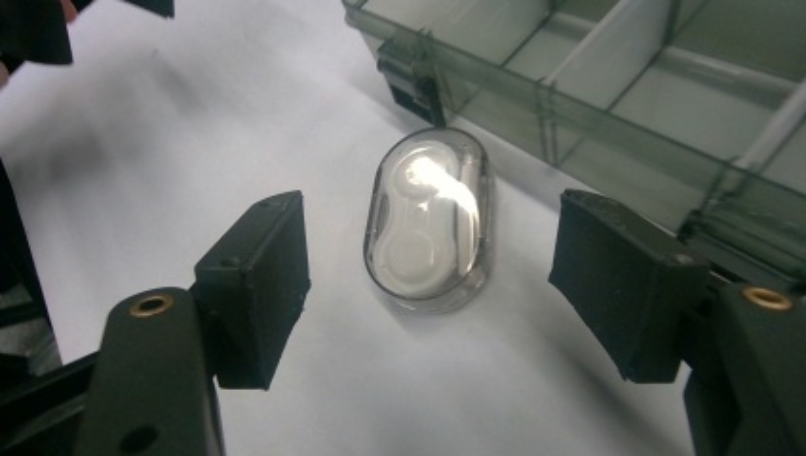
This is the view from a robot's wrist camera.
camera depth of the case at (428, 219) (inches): 5.2
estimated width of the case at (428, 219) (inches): 1.6
